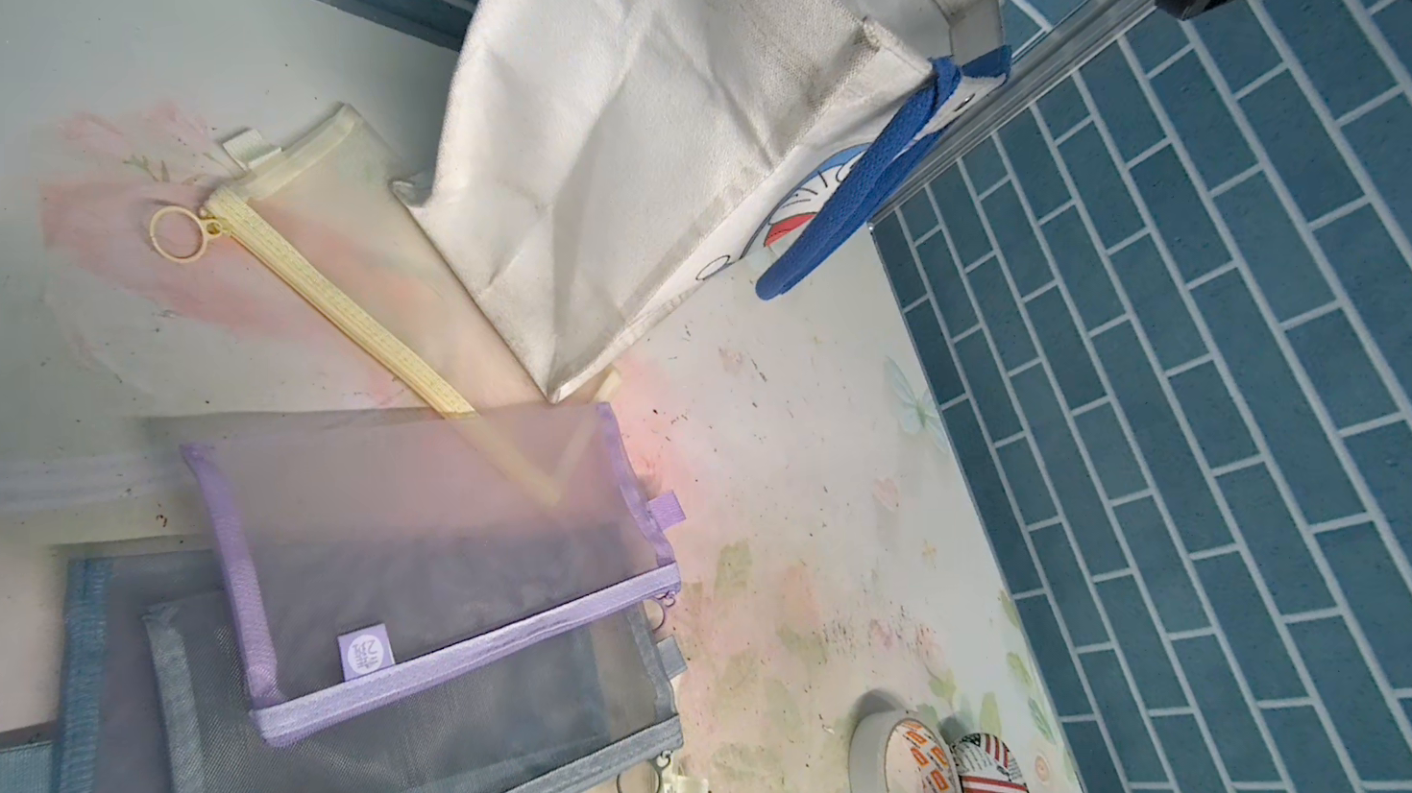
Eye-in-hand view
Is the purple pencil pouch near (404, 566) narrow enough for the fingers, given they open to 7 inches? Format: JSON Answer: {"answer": true}
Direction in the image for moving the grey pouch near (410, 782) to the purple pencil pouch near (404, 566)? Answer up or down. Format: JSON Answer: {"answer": "up"}
